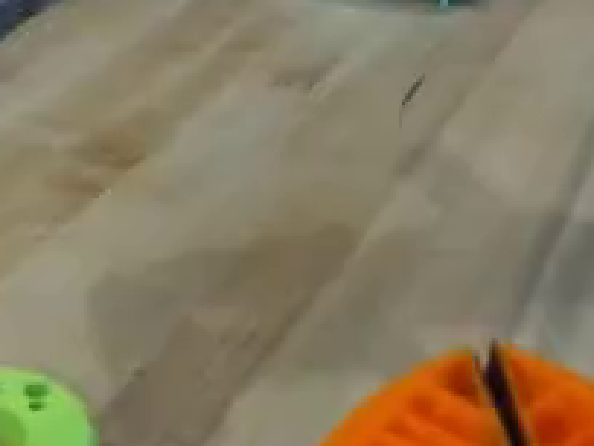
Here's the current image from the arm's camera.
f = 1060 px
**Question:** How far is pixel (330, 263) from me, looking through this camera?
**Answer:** 51.7 cm

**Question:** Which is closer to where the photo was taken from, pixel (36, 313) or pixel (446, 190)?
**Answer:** pixel (36, 313)

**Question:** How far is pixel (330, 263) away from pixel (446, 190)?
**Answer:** 10.2 cm

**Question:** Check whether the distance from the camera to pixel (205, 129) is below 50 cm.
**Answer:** nope

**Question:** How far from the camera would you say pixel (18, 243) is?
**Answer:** 51.4 cm

